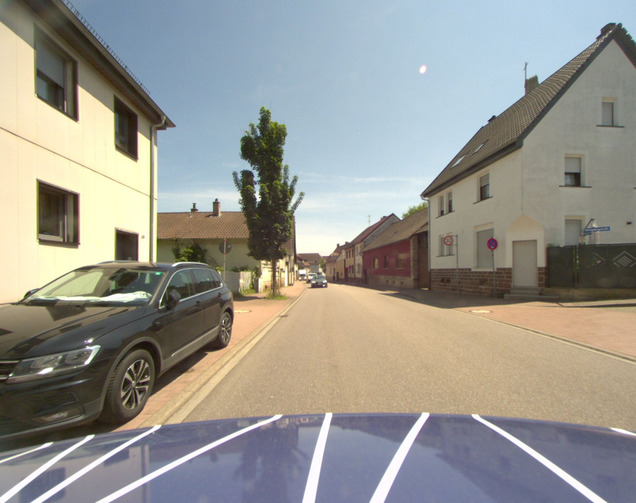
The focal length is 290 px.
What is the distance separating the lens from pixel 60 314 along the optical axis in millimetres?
3401

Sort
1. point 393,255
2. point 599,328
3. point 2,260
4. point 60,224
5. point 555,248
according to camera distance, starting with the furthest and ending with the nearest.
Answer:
point 393,255 → point 555,248 → point 599,328 → point 60,224 → point 2,260

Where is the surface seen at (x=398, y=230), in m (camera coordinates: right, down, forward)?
(9.40, -2.33, 32.95)

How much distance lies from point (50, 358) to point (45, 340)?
1.26 ft

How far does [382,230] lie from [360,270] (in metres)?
7.31

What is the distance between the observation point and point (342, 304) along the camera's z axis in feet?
45.5

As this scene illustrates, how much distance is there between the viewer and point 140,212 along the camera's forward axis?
346 inches

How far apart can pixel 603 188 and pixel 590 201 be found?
0.83m

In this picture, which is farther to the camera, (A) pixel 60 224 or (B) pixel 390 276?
(B) pixel 390 276

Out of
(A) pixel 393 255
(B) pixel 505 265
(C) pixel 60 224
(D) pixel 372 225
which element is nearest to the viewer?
(C) pixel 60 224

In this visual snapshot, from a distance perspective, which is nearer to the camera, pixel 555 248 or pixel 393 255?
pixel 555 248

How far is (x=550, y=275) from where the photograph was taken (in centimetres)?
1203

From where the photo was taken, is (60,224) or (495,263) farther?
(495,263)

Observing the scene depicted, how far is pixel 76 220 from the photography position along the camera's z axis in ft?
21.2

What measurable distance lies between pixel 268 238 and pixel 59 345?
1250cm

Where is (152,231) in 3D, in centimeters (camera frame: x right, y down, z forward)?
(-527, -62, 941)

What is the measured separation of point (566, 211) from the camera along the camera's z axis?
40.7 ft

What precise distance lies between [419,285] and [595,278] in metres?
13.4

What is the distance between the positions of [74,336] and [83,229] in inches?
200

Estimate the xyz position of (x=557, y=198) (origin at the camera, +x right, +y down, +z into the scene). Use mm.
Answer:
(10635, -2340, 12416)

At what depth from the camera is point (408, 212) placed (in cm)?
5692

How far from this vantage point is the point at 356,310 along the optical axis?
11.5 metres

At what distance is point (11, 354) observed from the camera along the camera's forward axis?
242 cm
